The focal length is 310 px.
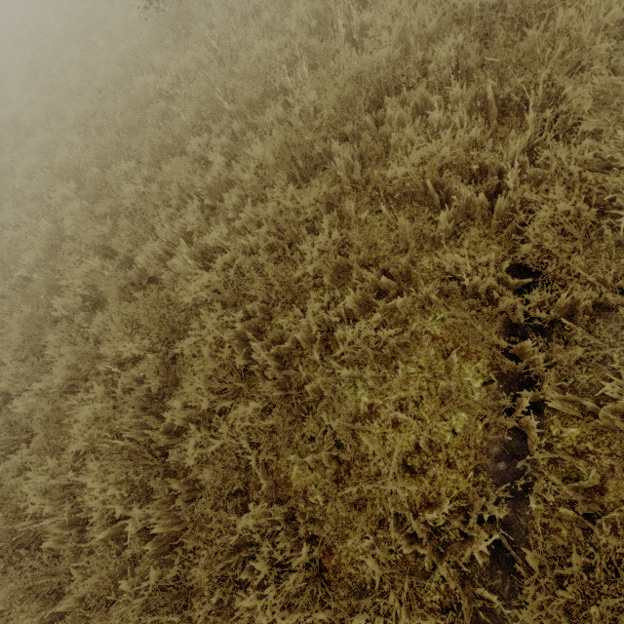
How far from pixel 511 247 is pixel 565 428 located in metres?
1.40

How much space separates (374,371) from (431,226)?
1444 millimetres

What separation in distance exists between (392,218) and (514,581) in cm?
301

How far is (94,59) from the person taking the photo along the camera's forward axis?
295 inches

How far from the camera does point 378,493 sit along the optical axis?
2518 millimetres

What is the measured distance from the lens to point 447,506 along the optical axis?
2.12 m

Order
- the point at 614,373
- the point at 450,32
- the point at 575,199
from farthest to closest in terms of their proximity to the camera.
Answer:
1. the point at 450,32
2. the point at 575,199
3. the point at 614,373

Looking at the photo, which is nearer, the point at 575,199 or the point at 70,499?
the point at 575,199

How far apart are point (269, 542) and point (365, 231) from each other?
287 centimetres

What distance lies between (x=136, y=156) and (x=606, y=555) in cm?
760

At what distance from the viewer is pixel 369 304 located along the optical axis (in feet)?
10.3

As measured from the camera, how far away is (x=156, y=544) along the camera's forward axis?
290 cm

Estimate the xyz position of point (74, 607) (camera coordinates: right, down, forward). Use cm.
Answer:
(-232, 289, 305)

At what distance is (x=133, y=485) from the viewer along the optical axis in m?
3.04

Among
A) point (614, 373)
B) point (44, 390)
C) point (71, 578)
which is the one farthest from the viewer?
point (44, 390)

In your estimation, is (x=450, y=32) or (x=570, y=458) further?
(x=450, y=32)

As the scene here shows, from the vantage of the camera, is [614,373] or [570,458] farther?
[614,373]

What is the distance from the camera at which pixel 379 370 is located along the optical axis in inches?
113

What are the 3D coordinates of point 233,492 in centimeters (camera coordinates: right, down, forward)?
(-70, 162, 280)

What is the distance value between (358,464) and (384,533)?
0.54 meters

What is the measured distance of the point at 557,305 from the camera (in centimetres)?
229

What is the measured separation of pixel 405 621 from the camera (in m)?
1.78

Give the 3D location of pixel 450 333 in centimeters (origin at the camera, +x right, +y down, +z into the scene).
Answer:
(122, 19, 275)
